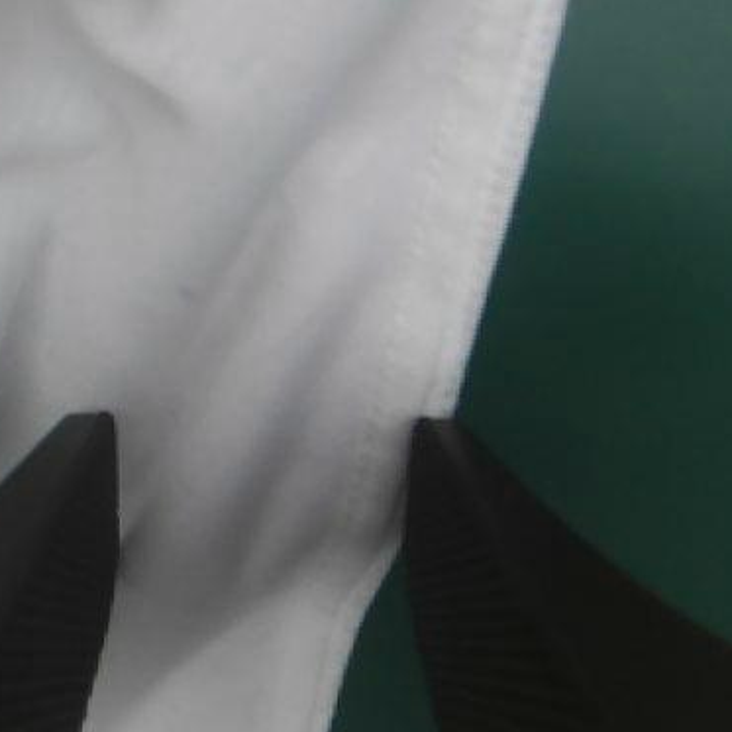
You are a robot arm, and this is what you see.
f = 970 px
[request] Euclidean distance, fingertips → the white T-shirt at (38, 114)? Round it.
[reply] approx. 2in
